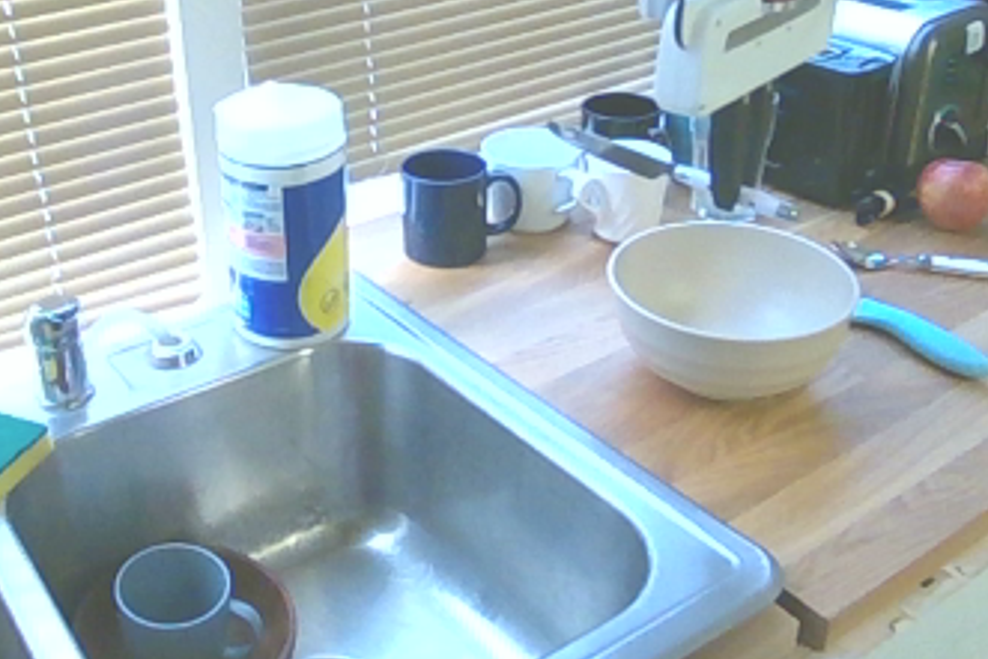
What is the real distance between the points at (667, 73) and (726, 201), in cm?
15.0
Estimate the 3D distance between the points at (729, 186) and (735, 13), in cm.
14.7
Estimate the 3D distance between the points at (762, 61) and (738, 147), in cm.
6.5
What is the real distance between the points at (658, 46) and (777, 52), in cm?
11.3
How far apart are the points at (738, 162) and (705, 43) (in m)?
0.13
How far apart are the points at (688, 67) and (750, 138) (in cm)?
13.1
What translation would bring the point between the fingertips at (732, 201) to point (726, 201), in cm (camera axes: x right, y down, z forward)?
-0.8, 0.0, -1.0
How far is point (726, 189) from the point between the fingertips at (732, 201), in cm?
2.0
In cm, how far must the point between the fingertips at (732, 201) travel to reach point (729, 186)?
2.3
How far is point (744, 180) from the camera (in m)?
0.86
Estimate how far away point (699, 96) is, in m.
0.77
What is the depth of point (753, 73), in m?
0.81
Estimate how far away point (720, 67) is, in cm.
77.7
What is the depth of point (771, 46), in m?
0.82
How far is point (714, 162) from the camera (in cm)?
86.1
